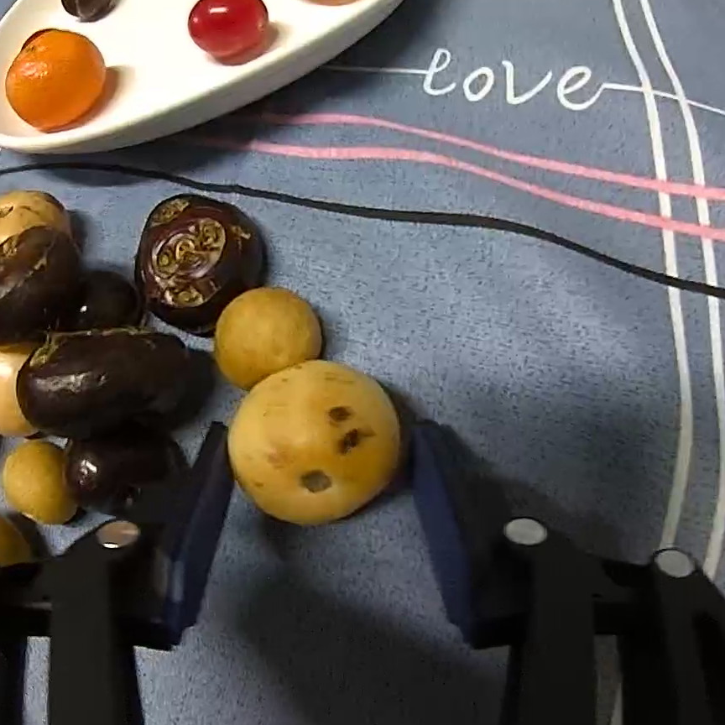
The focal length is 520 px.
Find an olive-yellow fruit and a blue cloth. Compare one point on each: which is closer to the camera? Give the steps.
Olive-yellow fruit: pixel (314, 440), depth ≈ 10.3 cm
Blue cloth: pixel (631, 65), depth ≈ 15.2 cm
Comparison: 10.3 < 15.2
Closer: olive-yellow fruit
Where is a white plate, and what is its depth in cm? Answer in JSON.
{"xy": [155, 42], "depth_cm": 22.1}
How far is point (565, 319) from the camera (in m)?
0.123
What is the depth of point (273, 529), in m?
0.123
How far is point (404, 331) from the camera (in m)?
0.137
